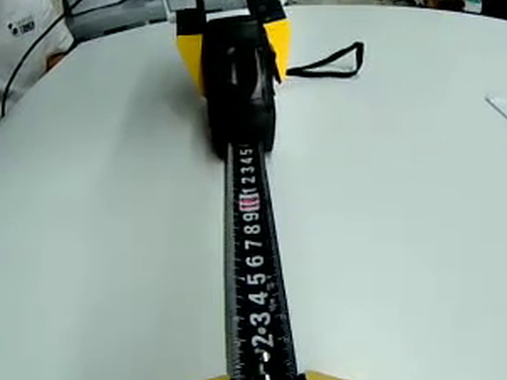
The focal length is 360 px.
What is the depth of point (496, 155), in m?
0.230
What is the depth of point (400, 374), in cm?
12.6
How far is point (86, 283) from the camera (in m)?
0.168
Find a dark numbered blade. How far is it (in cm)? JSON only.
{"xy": [262, 372], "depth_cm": 11.8}
